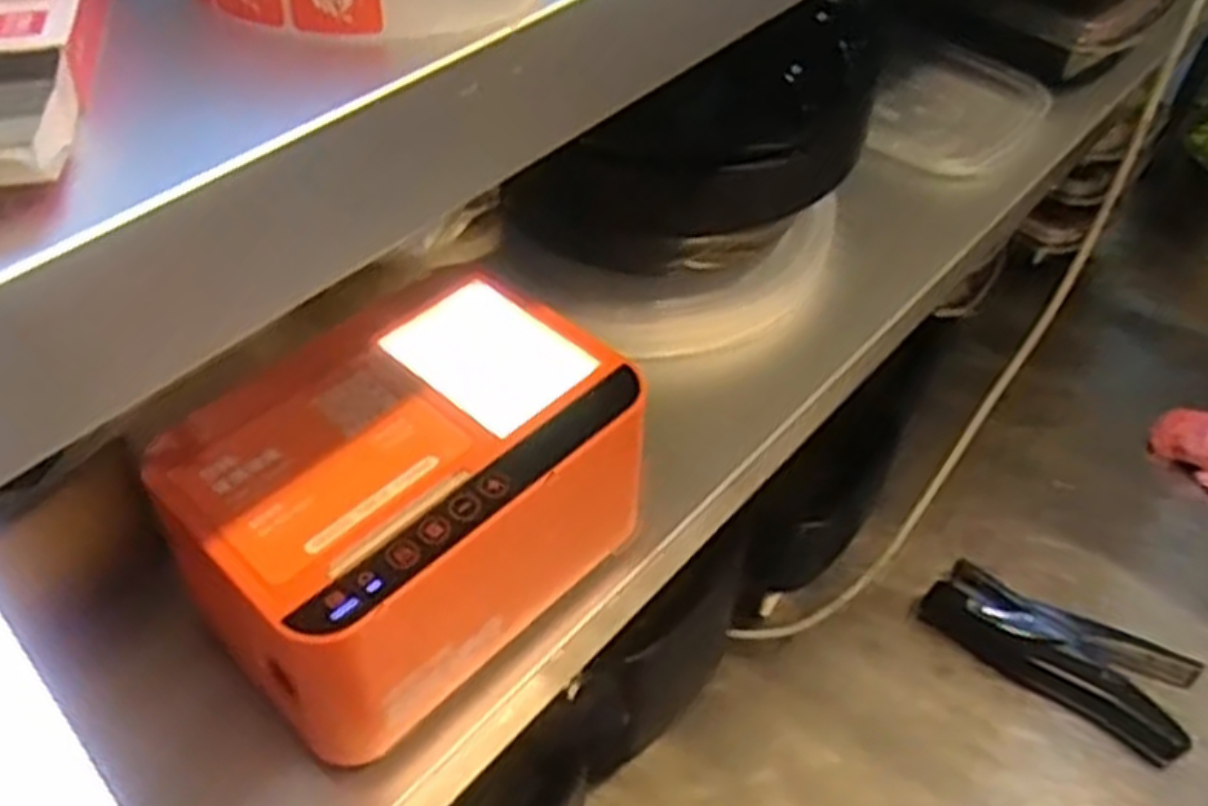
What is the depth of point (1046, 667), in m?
0.724
